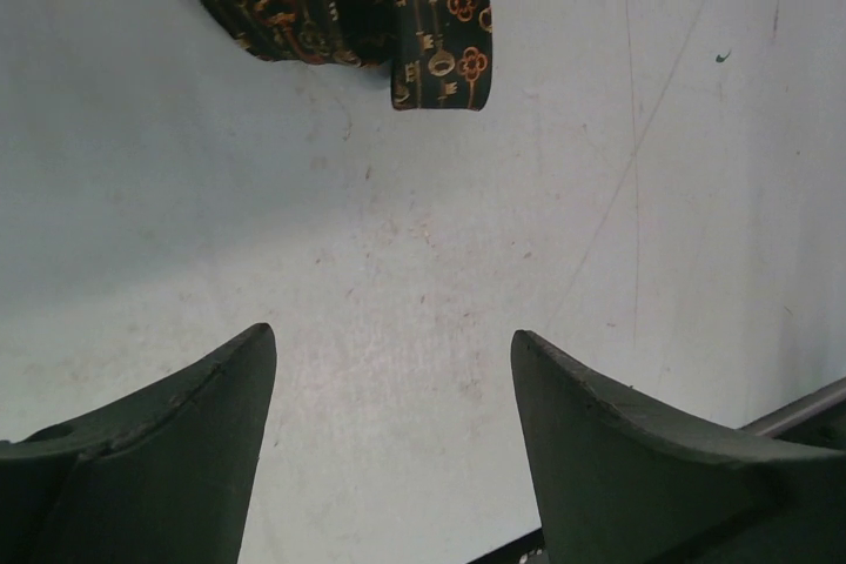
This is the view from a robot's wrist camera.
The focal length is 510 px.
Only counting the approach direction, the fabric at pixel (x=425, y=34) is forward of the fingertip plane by 82 mm.
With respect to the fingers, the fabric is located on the right.
